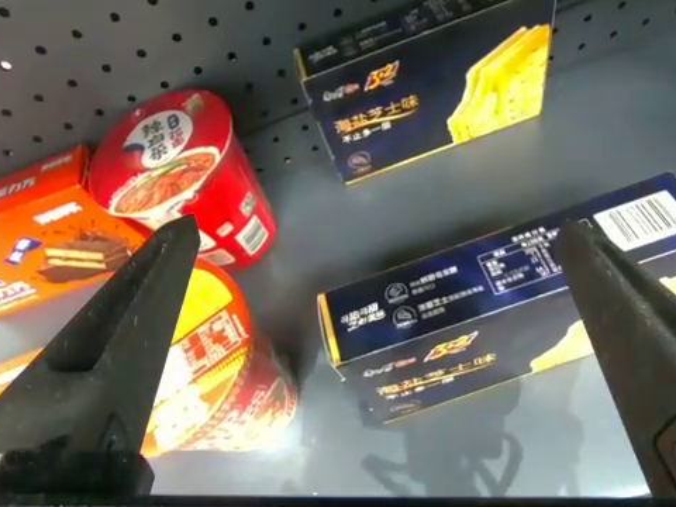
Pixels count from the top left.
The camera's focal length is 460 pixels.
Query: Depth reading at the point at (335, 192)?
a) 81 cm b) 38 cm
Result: b) 38 cm
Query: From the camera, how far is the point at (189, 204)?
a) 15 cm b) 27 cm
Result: b) 27 cm
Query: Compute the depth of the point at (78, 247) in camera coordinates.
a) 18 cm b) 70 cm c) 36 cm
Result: c) 36 cm
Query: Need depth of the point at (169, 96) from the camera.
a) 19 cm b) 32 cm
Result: b) 32 cm
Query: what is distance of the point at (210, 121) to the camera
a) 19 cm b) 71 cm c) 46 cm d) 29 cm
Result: d) 29 cm
